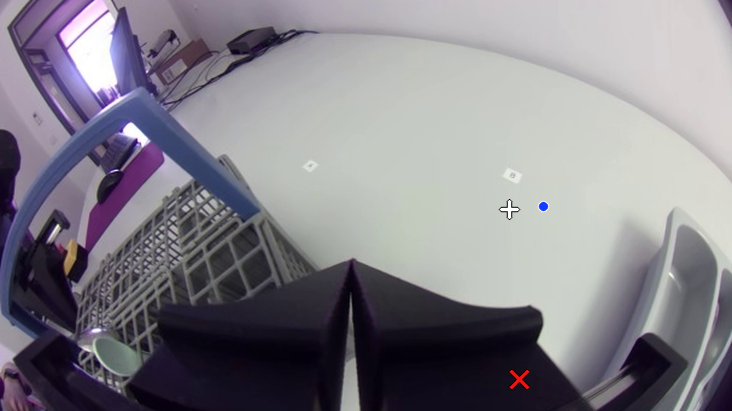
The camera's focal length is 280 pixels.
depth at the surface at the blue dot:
21.9 cm.
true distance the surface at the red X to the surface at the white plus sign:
22.4 cm.
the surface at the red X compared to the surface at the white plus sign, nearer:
The surface at the red X.
